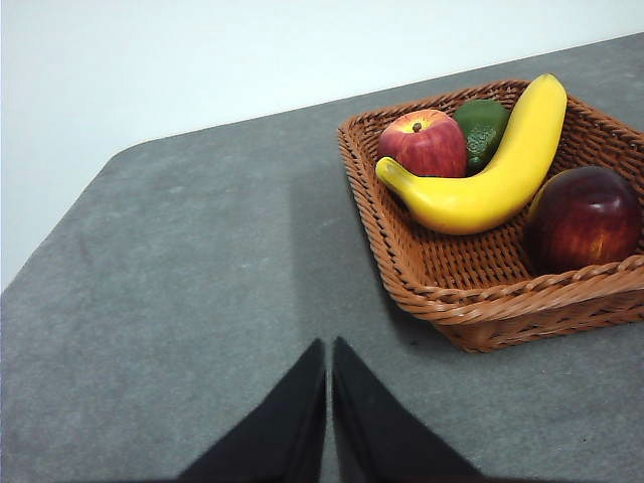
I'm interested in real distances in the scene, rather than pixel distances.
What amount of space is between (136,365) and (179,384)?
4.1cm

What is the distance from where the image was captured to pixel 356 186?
0.32m

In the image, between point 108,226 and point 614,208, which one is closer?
point 614,208

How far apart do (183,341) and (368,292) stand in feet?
0.43

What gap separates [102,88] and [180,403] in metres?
0.55

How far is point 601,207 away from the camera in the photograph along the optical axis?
246mm

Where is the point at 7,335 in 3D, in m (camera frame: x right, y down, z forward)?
(-0.251, 0.073, 0.357)

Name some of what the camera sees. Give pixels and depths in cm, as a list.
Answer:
- plum (585, 216): 24.9 cm
- green fruit (481, 126): 37.4 cm
- wicker basket (483, 311): 20.5 cm
- red apple (425, 143): 33.4 cm
- yellow banana (498, 171): 32.3 cm

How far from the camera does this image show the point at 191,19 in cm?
61.8

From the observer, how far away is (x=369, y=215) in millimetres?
287

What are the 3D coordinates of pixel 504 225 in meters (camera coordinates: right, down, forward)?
(0.128, -0.012, 0.335)

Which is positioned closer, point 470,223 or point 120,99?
point 470,223

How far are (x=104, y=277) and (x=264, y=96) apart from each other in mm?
390

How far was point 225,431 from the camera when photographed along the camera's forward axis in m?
0.25

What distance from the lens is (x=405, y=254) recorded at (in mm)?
266

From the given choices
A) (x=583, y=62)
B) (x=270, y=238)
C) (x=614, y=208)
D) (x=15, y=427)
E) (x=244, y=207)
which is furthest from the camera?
(x=583, y=62)

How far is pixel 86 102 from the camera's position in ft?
2.16

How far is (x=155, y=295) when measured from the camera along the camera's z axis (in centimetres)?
36.4
